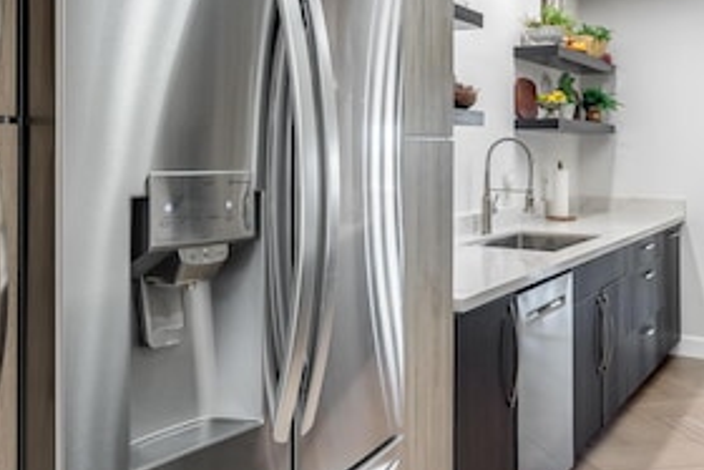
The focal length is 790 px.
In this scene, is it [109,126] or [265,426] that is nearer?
[109,126]

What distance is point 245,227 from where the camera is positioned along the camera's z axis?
123 centimetres

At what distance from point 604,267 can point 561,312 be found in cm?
63

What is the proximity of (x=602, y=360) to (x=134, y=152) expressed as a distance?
2823 mm

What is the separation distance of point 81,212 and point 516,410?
6.36ft

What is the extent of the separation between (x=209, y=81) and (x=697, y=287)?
467 centimetres

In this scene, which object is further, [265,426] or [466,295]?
[466,295]

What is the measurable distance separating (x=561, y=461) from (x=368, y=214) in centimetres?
187

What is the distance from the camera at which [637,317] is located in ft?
13.2

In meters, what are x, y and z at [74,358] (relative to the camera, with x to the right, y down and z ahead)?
(-0.35, 0.15, 1.01)

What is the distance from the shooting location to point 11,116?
0.97m

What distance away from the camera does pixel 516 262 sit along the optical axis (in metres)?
2.95

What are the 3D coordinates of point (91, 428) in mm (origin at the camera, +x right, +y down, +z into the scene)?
(-337, 247, 1031)

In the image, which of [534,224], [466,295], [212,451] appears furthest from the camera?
[534,224]

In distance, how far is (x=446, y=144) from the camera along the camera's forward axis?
2.11m

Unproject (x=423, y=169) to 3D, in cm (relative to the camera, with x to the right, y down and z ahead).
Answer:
(18, -17, 199)

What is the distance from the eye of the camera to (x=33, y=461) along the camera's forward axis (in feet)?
3.34

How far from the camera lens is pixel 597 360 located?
340cm

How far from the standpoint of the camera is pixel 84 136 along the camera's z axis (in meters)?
0.98

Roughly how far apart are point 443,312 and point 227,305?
98cm

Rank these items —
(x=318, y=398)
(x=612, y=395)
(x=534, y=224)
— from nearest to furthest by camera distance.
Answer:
(x=318, y=398) < (x=612, y=395) < (x=534, y=224)

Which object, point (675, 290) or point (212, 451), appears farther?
point (675, 290)

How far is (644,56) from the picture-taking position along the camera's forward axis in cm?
519
